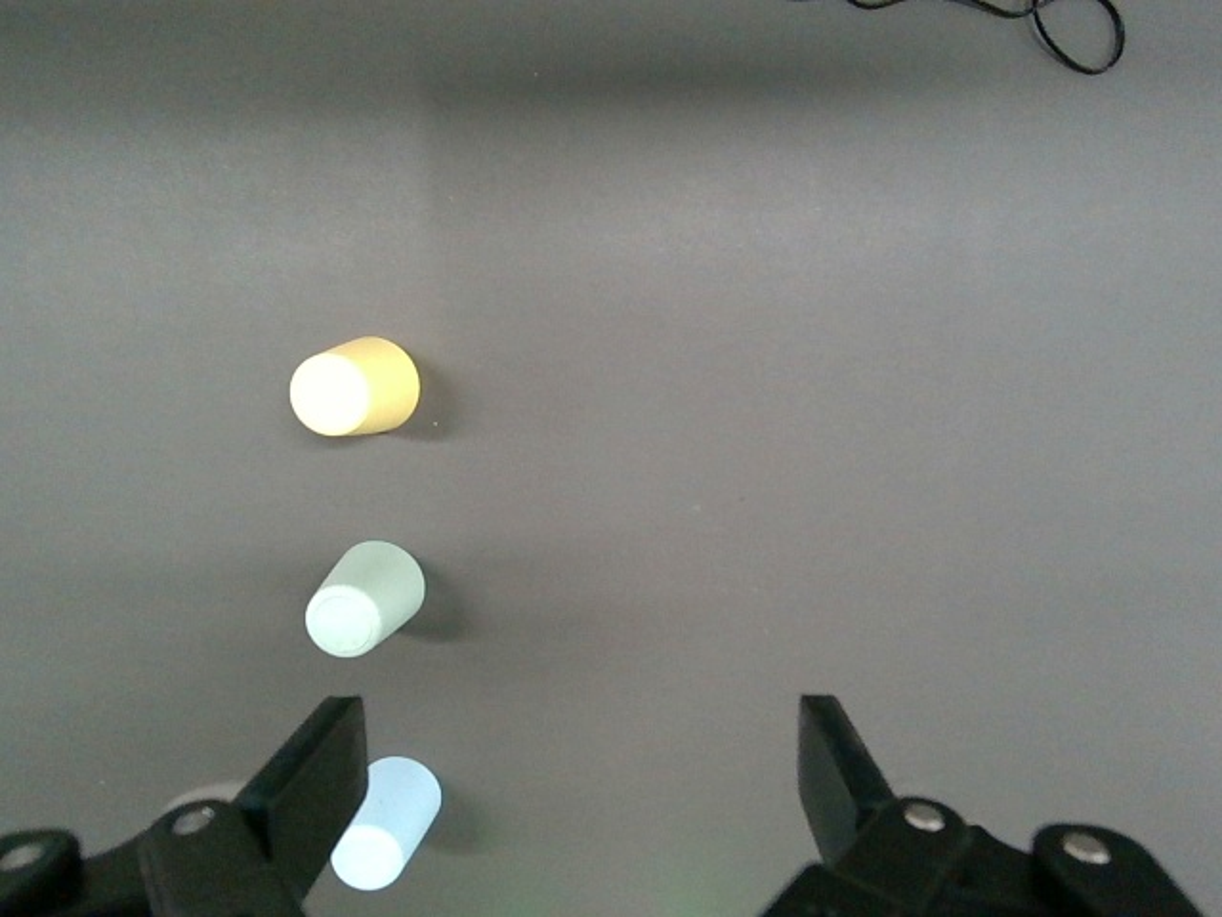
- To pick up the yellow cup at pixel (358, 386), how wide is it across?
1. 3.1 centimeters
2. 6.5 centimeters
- 2
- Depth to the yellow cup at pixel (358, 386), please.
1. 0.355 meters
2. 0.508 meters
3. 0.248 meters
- 2
